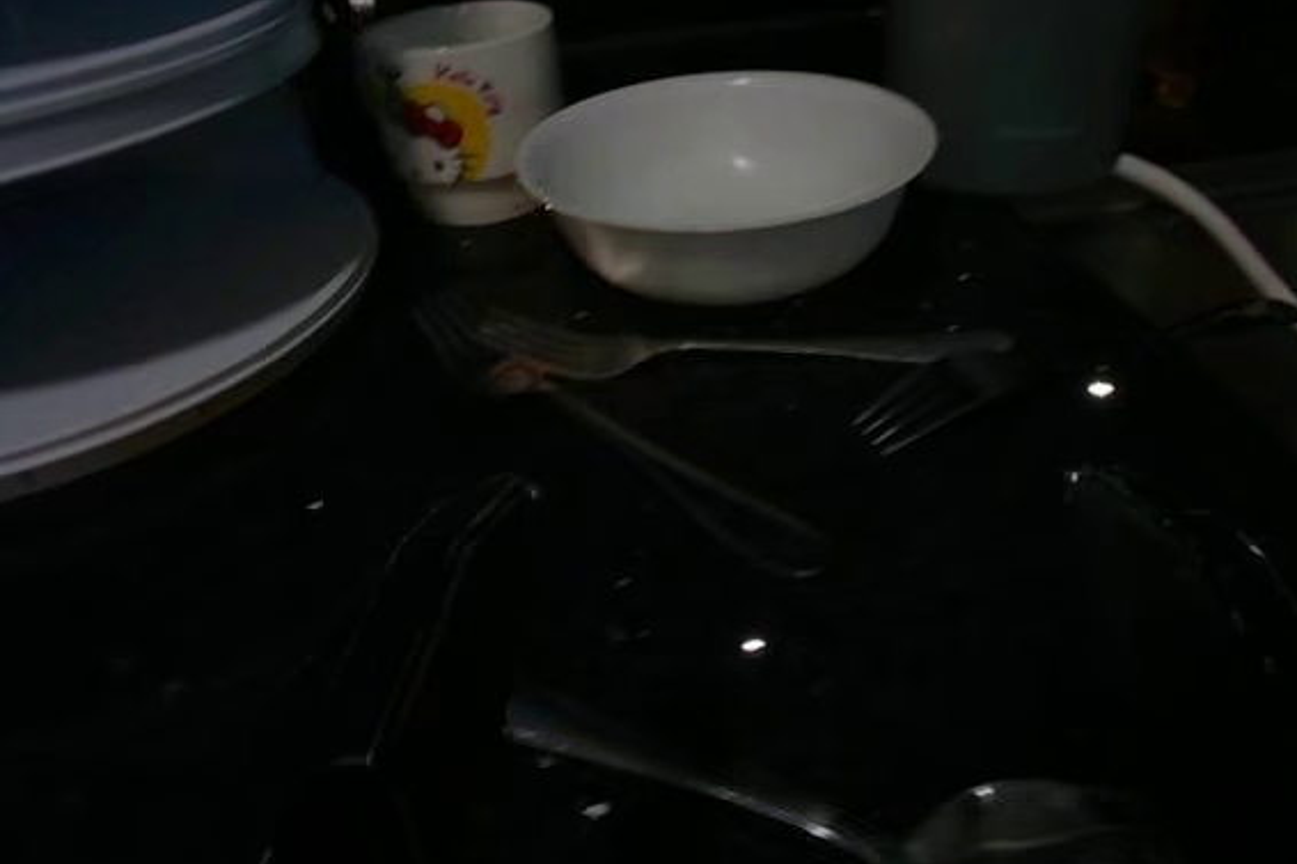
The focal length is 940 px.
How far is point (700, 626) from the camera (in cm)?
22.5
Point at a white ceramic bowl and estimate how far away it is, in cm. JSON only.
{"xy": [716, 189], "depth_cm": 39.4}
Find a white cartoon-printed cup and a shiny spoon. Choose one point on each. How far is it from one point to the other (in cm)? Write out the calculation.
White cartoon-printed cup: pixel (461, 74), depth ≈ 37.0 cm
Shiny spoon: pixel (1016, 828), depth ≈ 17.7 cm
Difference in the image plane ≈ 25.5 cm
Depth difference = 37.0 − 17.7 = 19.3 cm
Distance = √(difference in the image plane² + depth difference²) = √(25.5² + 19.3²) = 32.0 cm
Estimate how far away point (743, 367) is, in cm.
31.4
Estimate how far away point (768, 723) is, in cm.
20.2
